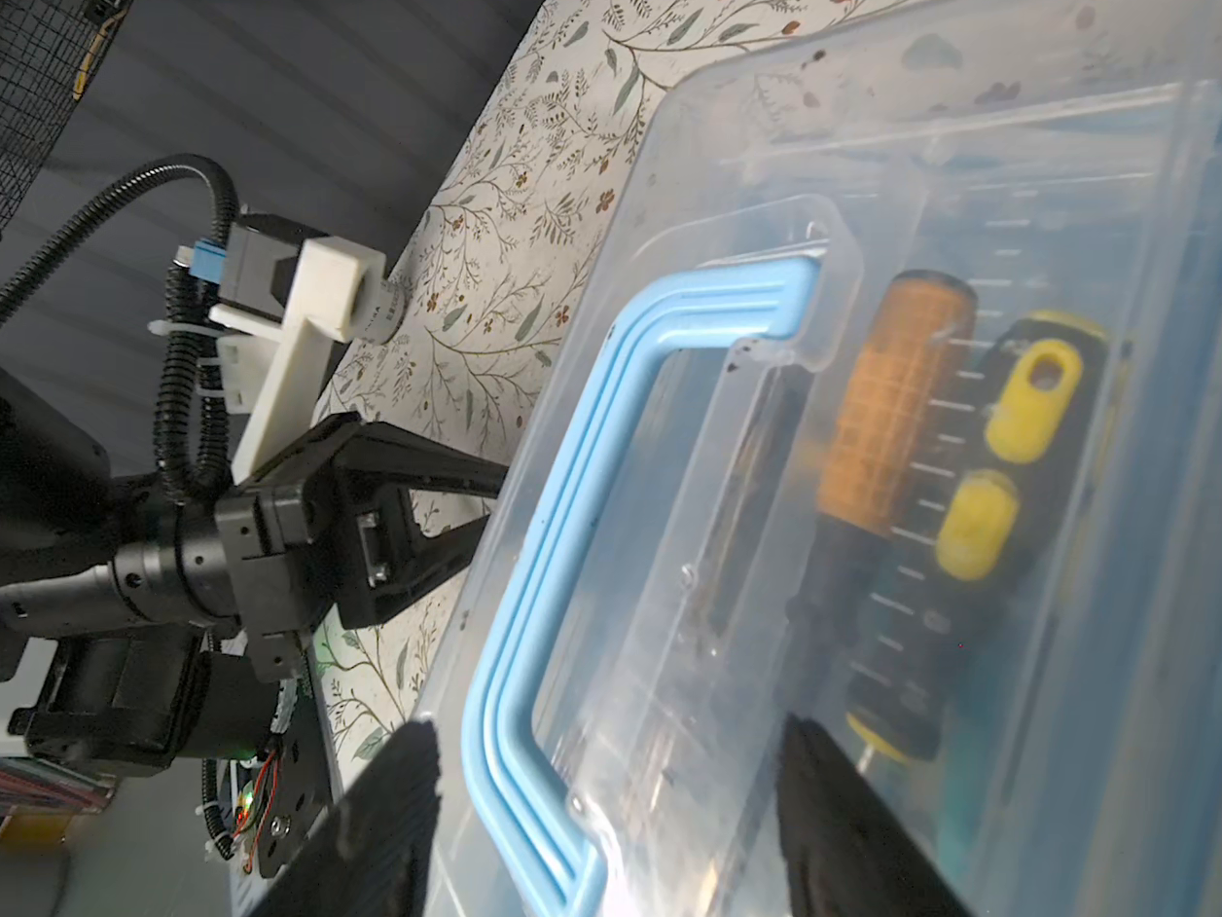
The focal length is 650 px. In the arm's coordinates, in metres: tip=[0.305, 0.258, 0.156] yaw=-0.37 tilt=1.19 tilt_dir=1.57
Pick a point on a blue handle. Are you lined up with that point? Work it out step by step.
Blue handle: at (721, 294)
Spot straight below the gripper: (947, 795)
Error right in the picture ≈ 0.013 m (measured parallel to the ground, though from here the point appears left of the landing spot)
Error up in the picture ≈ 0.092 m
Picture right, in the arm's axes = (cos(yaw), sin(yaw)) = (cos(-0.37), sin(-0.37)) = (0.932, -0.362)
Picture up, in the arm's axes = (-sin(yaw), cos(yaw)) = (0.362, 0.932)
Move = error right × picture right + error up × picture up = 0.013 × (0.932, -0.362) + 0.092 × (0.362, 0.932) = (0.045, 0.081) m
New position = tip + move = (0.305, 0.258) + (0.045, 0.081) = (0.350, 0.339) m
Distance to move = √(0.045² + 0.081²) = 0.093 m
Lined up (within 0.02 m)? 0.093 ≥ 0.02, so no
